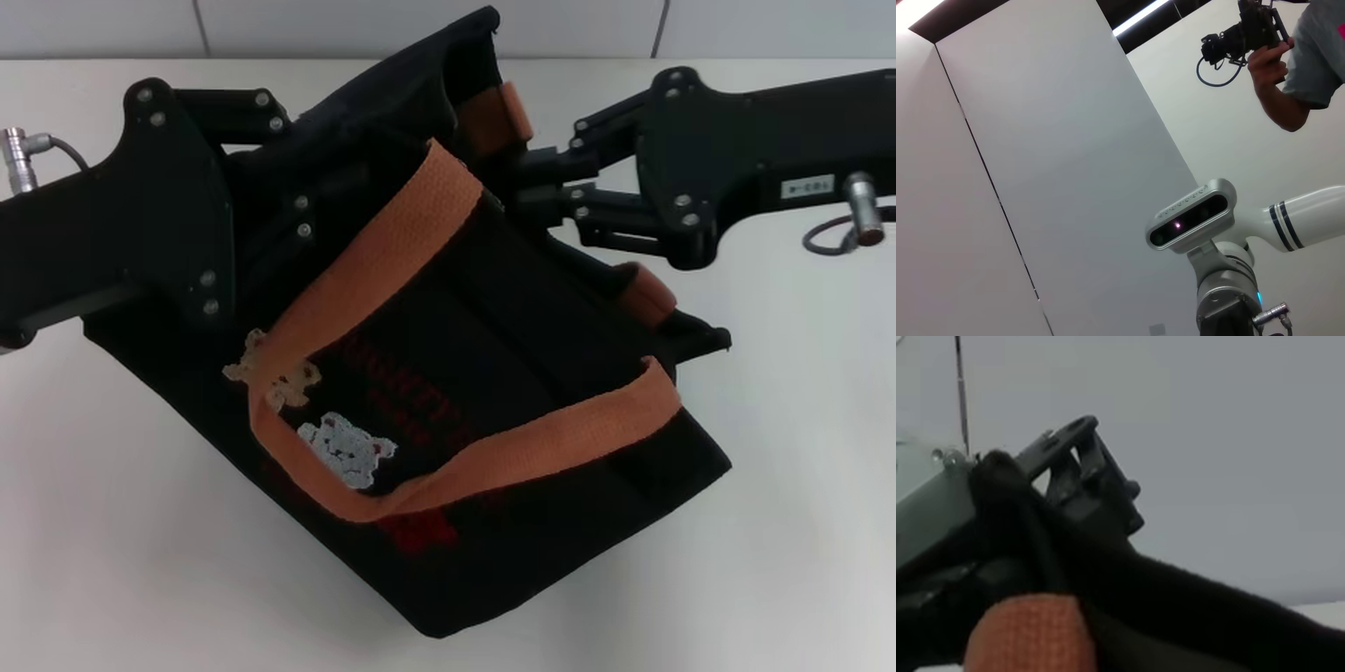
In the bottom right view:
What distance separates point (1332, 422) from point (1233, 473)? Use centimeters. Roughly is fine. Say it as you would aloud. nine centimetres
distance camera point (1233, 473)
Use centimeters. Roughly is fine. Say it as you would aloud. eighty-five centimetres
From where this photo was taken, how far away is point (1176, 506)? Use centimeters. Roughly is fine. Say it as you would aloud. eighty-five centimetres
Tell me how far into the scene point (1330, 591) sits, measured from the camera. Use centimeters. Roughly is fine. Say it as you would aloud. ninety centimetres
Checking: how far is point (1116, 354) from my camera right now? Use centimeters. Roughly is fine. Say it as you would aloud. eighty centimetres
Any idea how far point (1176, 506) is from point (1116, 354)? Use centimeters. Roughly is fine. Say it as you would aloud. thirteen centimetres
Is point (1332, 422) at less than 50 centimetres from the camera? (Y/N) N
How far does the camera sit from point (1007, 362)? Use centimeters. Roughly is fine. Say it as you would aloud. seventy-eight centimetres
